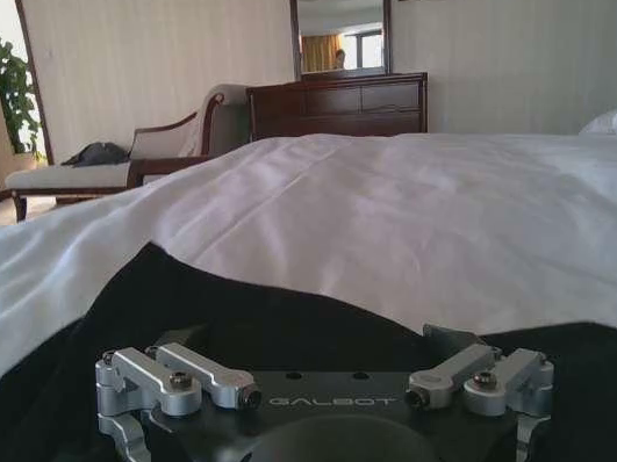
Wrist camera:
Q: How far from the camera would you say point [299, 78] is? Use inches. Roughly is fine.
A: 133 in
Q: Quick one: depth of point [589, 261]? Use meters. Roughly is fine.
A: 0.36 m
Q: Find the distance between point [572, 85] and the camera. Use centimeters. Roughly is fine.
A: 303 cm
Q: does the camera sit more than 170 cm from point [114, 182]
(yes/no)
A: yes
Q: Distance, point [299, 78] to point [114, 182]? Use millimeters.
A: 1544 mm
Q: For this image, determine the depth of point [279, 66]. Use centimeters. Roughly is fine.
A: 342 cm
